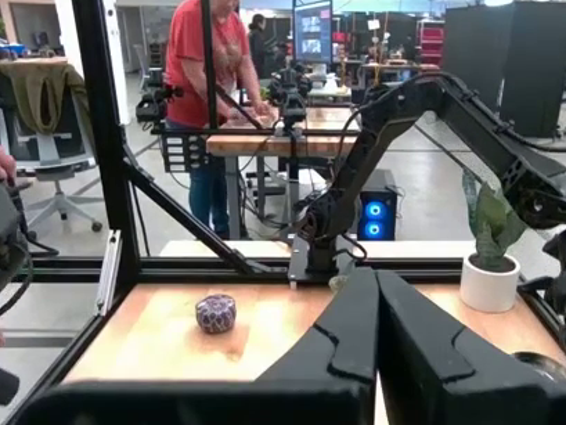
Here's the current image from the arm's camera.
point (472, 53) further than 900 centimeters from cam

no

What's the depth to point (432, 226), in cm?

Somewhere near 305.1 centimeters.

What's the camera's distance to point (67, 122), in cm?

303.5 centimeters from the camera.

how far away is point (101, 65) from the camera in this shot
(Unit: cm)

I'd estimate 74.1 centimeters.

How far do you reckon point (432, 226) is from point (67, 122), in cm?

I get 250.4 centimeters.

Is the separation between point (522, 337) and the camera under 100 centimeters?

yes

